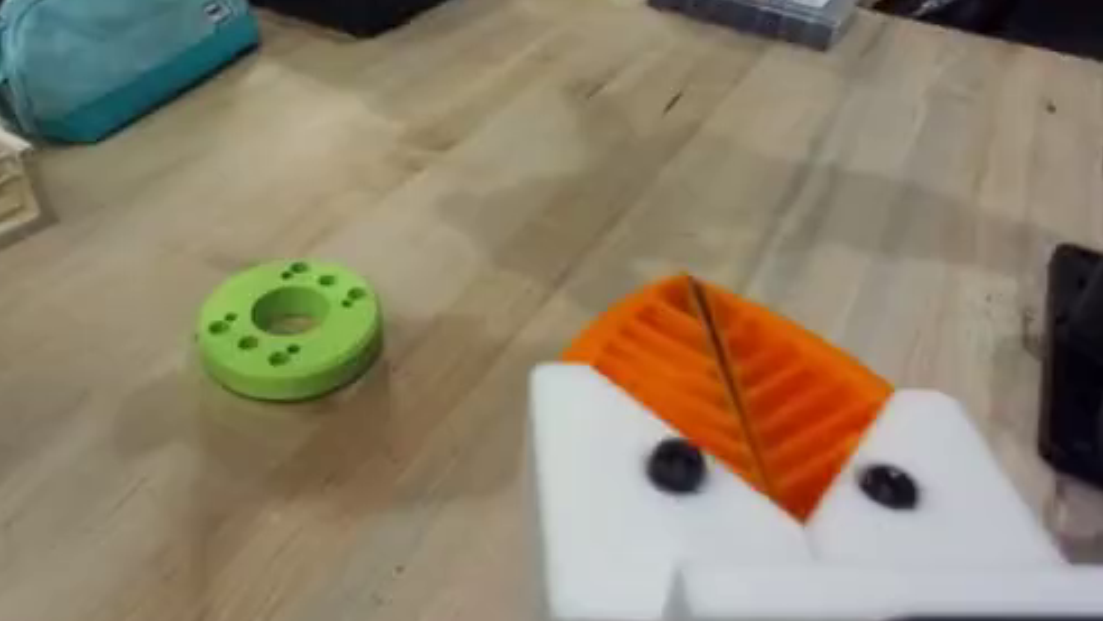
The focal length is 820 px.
**Question:** I'd like to know the width of the green disc. Tell me briefly.
**Answer:** About 3.4in across.

**Question:** Quick check: how far is the dark screw near <675, 458> from the teal pouch near <99, 41>? Tell me briefly.
**Answer:** It's about 22.2in.

**Question:** Which is nearer to us in this shot, the green disc or the dark screw near <675, 458>? Tell me briefly.
**Answer:** The dark screw is closest.

